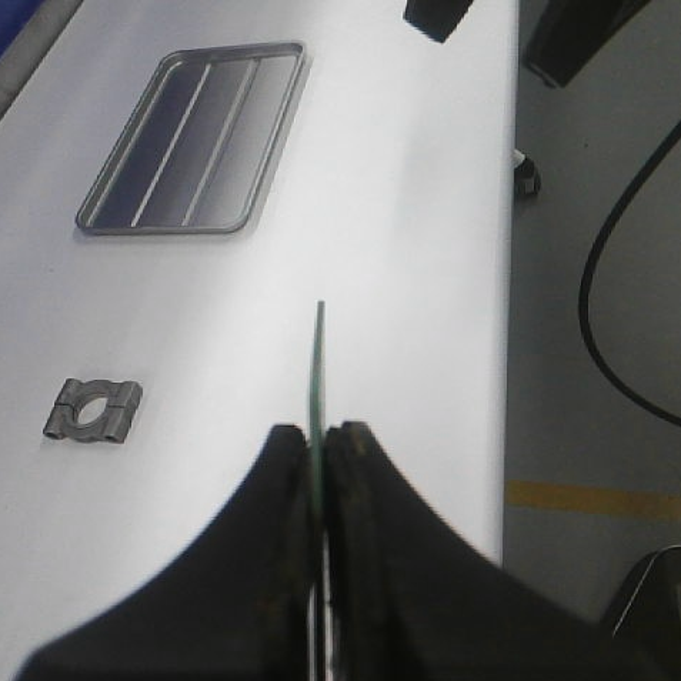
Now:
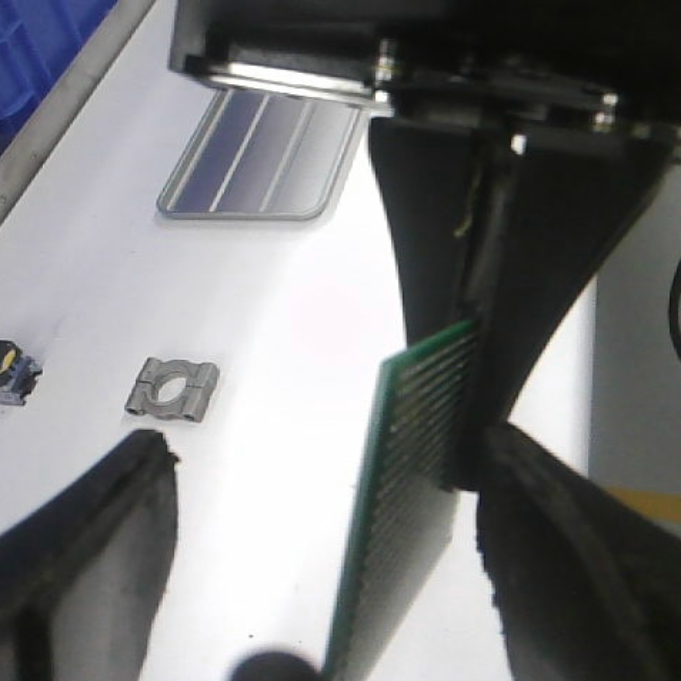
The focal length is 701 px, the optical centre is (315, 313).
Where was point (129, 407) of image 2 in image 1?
[47, 431]
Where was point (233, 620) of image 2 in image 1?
hidden
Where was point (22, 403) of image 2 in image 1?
out of view
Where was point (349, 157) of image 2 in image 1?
[271, 169]
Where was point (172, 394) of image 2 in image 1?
[92, 416]
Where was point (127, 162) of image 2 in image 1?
[46, 177]
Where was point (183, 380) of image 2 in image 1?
[104, 400]
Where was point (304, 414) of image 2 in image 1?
[229, 430]
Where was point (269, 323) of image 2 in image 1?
[192, 339]
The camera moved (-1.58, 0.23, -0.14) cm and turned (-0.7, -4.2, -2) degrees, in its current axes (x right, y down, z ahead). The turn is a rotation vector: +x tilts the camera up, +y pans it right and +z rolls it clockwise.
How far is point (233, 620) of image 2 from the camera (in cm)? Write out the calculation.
Match in image 1: hidden, so can't triangulate
Depth by eye ≈ 35.2 cm
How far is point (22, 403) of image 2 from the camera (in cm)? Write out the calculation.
Match in image 1: out of view, so can't triangulate
Depth by eye ≈ 47.3 cm
